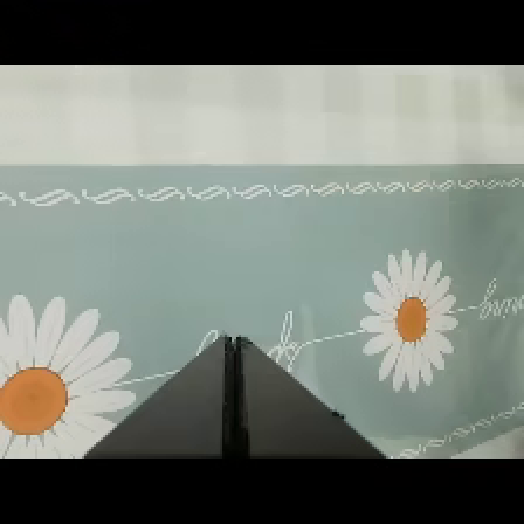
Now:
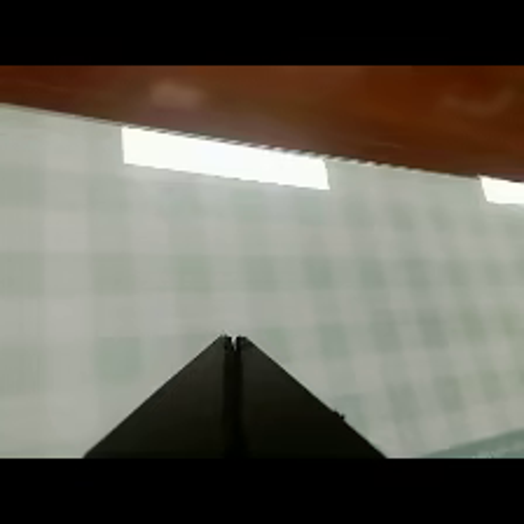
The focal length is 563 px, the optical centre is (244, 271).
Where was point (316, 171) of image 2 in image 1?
out of view
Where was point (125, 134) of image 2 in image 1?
out of view
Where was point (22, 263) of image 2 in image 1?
out of view
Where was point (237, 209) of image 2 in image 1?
out of view
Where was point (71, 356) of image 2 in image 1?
out of view
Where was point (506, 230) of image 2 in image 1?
out of view
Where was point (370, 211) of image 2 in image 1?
out of view
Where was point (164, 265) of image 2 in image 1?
out of view
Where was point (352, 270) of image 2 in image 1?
out of view
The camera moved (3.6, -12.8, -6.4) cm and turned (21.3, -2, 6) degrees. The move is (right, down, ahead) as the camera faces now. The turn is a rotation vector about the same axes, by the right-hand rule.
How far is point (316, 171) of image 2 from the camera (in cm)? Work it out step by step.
Match in image 1: out of view, so can't triangulate
Depth ≈ 66.0 cm
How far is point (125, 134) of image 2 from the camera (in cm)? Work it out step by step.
Match in image 1: out of view, so can't triangulate
Depth ≈ 54.1 cm
